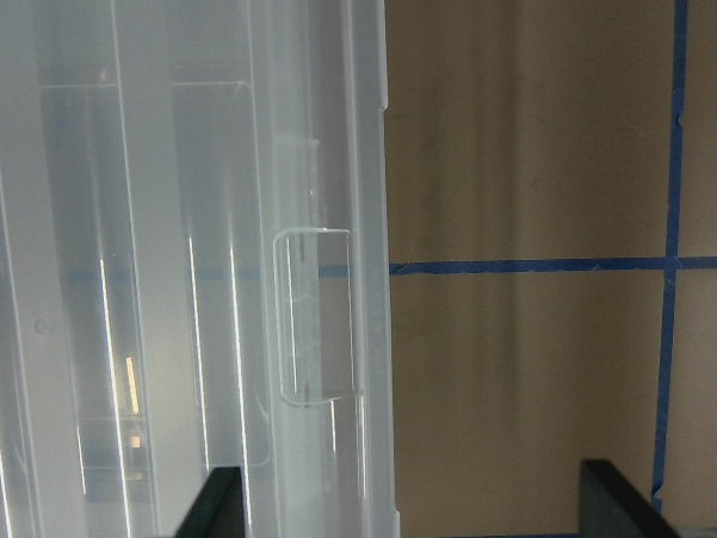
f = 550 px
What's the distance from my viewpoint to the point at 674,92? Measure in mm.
Around 430 mm.

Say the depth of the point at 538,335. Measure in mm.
Around 455 mm.

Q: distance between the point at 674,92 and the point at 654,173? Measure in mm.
Around 64 mm.

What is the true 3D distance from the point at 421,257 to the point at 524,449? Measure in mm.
Around 187 mm.

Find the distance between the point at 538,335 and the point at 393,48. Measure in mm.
Around 257 mm.

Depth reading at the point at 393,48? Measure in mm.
Around 427 mm.

